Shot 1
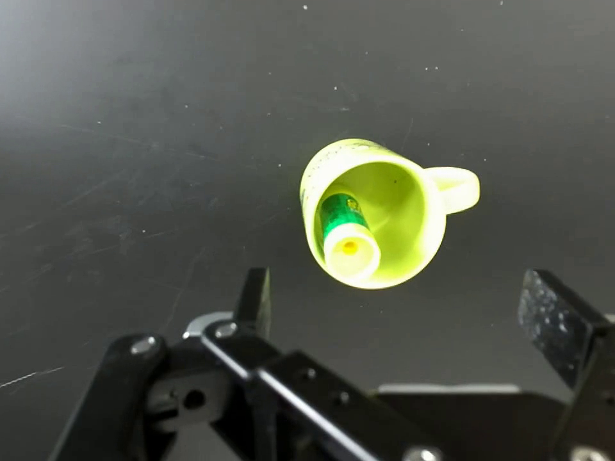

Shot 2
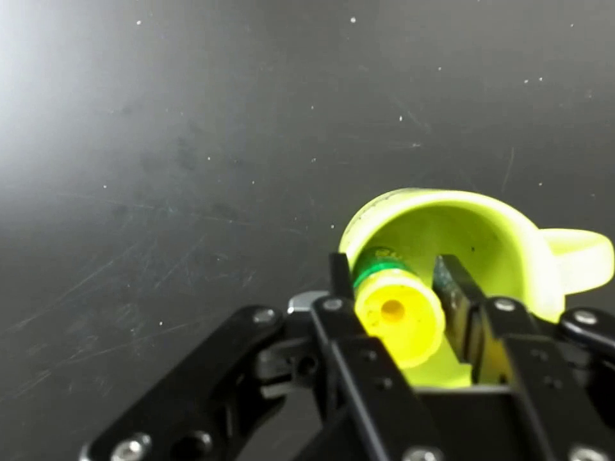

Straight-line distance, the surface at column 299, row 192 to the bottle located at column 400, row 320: 5 inches.
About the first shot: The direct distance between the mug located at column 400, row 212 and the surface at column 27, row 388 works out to 14 inches.
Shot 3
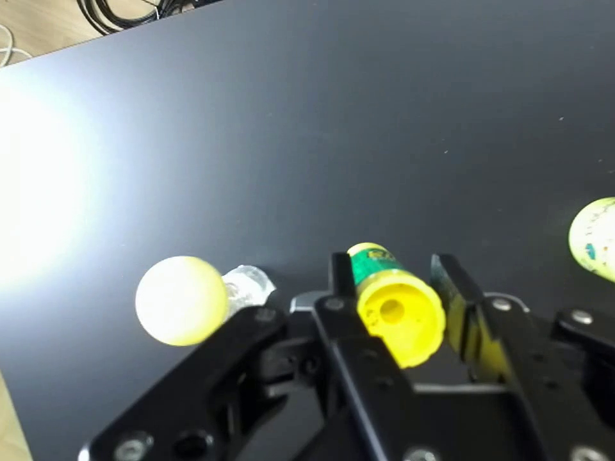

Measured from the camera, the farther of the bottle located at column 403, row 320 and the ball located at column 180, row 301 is the ball.
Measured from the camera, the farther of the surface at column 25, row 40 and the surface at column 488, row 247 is the surface at column 25, row 40.
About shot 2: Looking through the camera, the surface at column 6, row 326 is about 12 inches away.
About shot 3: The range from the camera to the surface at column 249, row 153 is 20 inches.
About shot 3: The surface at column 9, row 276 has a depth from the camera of 22 inches.
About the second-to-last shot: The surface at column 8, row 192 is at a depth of 11 inches.
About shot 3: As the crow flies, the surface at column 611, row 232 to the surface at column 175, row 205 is 18 inches.
